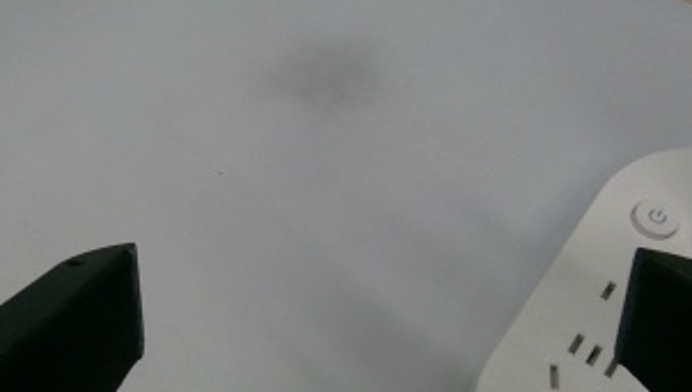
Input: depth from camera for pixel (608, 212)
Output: That's 7.8 in.
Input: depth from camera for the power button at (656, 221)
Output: That's 7.6 in.
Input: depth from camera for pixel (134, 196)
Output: That's 10.0 in.
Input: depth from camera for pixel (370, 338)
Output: That's 8.1 in.
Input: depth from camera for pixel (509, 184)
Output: That's 9.4 in.
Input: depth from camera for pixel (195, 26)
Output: That's 12.6 in.
